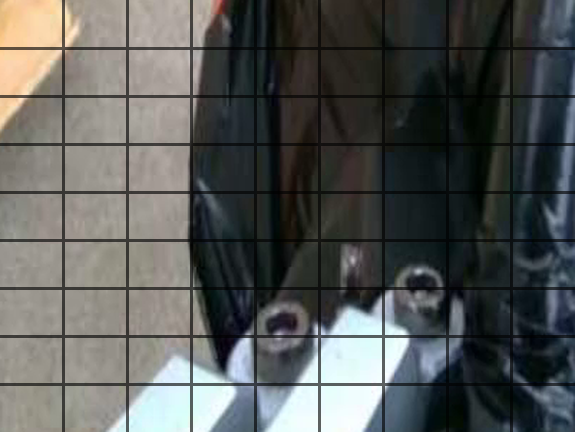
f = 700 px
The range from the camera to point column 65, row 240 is 0.529m.
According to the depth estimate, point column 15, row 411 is 0.488m from the camera.
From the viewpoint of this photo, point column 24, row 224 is 0.516m away.
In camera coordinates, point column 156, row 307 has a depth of 0.553m.
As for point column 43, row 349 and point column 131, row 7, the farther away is point column 131, row 7.
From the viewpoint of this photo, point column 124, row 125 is 0.572m away.
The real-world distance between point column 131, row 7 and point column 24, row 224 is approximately 0.165m.
